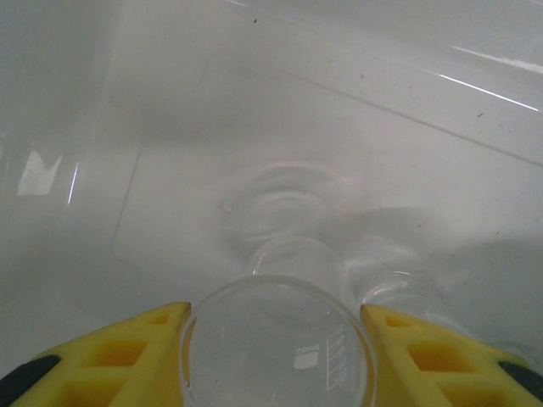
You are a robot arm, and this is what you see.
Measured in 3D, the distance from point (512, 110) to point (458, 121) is 2 cm.
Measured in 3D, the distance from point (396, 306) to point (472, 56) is 11 cm.
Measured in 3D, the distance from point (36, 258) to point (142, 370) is 16 cm.
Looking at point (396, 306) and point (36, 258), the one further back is point (36, 258).
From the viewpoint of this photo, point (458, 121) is 14 cm away.
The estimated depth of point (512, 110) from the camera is 14 cm.
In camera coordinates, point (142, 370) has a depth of 6 cm.
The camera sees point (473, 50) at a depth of 14 cm.
